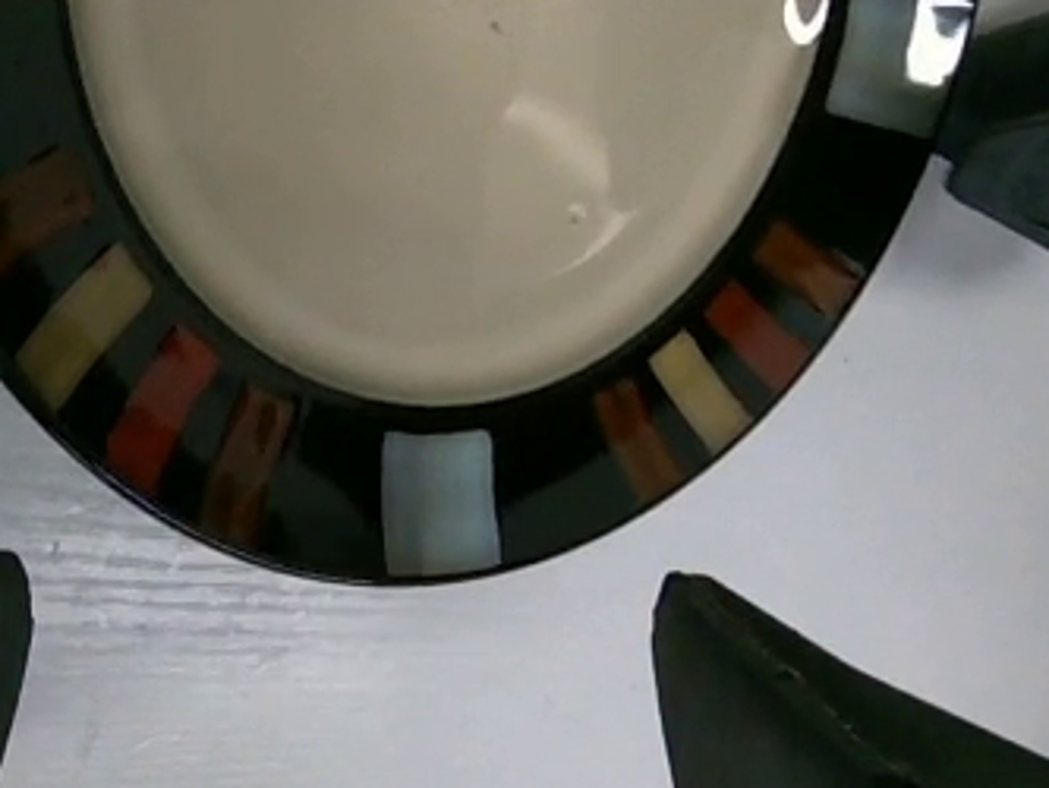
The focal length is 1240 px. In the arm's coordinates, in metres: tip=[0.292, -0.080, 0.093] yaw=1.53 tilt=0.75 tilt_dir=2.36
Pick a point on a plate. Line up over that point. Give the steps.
Plate: at (407, 89)
Going straight down, the gripper lands at: (152, 444)
Error right in the image: about 0.058 m
Error up in the image: about 0.050 m
Image right, in the arm's axes = (cos(yaw), sin(yaw)) = (cos(1.53), sin(1.53)) = (0.041, 0.999)
Image up, in the arm's axes = (-sin(yaw), cos(yaw)) = (-0.999, 0.041)
Move = error right * image right + error up * image up = 0.058 * (0.041, 0.999) + 0.050 * (-0.999, 0.041) = (-0.048, 0.060) m
Goal = tip + move = (0.292, -0.080) + (-0.048, 0.060) = (0.244, -0.020) m
Length of the move = sqrt((-0.048)^2 + 0.060^2) = 0.077 m
Lined up before the move (within 0.02 m)? 0.077 >= 0.02, so no
